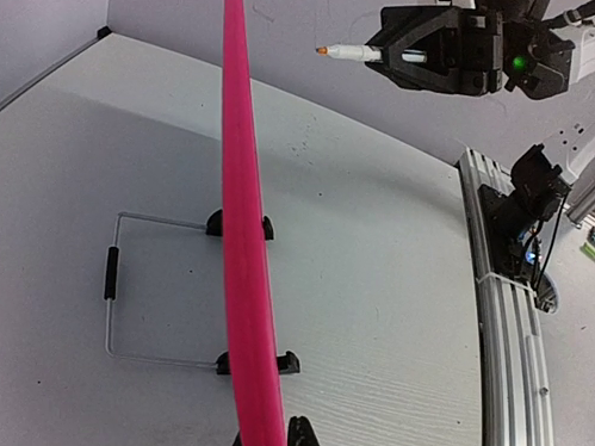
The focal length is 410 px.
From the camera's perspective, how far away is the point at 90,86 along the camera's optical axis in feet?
1.754

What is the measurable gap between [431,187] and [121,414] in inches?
21.86

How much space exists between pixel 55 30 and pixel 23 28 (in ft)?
0.294

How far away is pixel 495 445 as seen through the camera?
14.33 inches

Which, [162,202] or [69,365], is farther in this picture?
[162,202]

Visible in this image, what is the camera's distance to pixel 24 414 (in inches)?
9.77

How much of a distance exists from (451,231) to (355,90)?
0.309 meters

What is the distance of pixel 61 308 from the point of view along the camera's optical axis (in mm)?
319

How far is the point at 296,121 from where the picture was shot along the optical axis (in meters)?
0.637

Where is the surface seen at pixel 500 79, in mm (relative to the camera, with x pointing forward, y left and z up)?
(275, -157, 111)

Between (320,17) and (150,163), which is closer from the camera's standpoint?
(150,163)

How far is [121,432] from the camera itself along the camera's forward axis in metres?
0.272

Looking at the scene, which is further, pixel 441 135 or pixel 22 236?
pixel 441 135

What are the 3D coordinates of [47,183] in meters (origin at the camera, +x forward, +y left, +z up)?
(0.399, 0.283, 0.046)

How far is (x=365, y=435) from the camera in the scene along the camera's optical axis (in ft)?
1.114

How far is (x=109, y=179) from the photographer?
434mm

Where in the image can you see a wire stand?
[154,293]

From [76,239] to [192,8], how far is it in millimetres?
504
